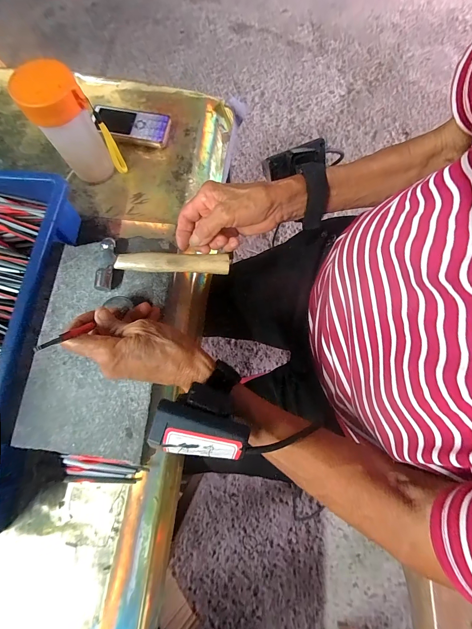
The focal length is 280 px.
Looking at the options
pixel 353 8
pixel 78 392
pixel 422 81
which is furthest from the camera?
pixel 353 8

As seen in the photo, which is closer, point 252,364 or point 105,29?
point 252,364

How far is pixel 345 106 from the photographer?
1165 mm

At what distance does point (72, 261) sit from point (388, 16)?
1857mm

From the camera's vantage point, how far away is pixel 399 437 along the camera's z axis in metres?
0.219

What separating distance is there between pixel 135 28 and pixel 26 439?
1.768 metres

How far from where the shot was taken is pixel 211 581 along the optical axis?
0.727 metres

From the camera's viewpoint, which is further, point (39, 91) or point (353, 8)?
point (353, 8)

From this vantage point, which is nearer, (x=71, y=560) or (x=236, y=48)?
(x=71, y=560)

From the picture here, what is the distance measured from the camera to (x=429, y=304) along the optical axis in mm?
191

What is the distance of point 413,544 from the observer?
18.6 cm

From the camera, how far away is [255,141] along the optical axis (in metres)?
1.114

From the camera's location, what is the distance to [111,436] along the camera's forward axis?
11.19 inches

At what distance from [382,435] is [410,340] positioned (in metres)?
0.087

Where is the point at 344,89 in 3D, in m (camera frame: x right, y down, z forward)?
(0.459, -0.952, 1.190)

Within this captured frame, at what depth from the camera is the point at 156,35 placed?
1.283 m

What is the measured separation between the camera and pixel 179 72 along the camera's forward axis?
122.8 centimetres

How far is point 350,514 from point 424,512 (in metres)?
0.048

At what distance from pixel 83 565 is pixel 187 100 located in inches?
25.61

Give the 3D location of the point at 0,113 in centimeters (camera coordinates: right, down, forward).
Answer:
(-38.8, -33.2, 46.4)

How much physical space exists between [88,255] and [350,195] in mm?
308

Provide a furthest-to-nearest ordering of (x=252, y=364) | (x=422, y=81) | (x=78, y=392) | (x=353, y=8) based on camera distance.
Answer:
(x=353, y=8) → (x=422, y=81) → (x=252, y=364) → (x=78, y=392)

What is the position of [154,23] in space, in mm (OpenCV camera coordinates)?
(-379, -1351, 1307)
